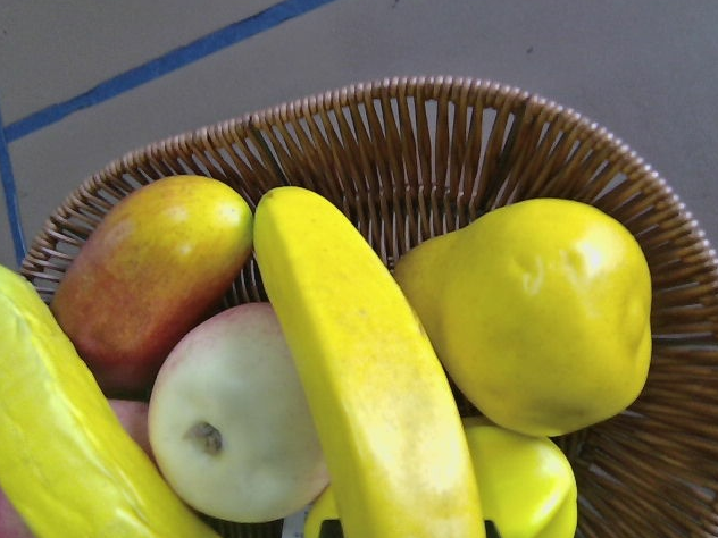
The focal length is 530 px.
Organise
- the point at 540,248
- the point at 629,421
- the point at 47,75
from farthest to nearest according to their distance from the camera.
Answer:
the point at 47,75, the point at 629,421, the point at 540,248

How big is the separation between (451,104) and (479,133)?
0.050 ft

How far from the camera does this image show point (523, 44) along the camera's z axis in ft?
0.739

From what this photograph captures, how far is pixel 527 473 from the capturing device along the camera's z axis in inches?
6.27

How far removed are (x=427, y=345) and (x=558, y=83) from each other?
0.469 feet

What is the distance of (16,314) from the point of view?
7.26 inches

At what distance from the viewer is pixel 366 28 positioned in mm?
245

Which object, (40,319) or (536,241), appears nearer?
(536,241)

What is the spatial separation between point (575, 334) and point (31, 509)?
0.577 ft

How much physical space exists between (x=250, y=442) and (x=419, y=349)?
0.074m

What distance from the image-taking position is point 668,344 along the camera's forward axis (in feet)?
0.609

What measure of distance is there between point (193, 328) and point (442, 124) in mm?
126

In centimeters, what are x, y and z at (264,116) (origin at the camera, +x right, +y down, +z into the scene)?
(-3.8, -6.1, 20.8)

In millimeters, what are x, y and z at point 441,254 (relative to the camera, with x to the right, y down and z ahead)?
(30, -5, 188)

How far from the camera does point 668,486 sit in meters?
0.185

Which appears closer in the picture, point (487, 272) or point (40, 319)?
point (487, 272)

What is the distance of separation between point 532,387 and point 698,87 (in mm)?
146

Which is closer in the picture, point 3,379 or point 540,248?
point 540,248

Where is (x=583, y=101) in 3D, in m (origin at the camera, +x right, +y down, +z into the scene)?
(0.094, -0.070, 0.219)

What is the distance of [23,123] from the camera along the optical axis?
30.4 cm

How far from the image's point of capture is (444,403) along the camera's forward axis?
13.2 centimetres

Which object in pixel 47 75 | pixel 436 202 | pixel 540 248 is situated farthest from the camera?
pixel 47 75

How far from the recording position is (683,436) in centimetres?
18.2
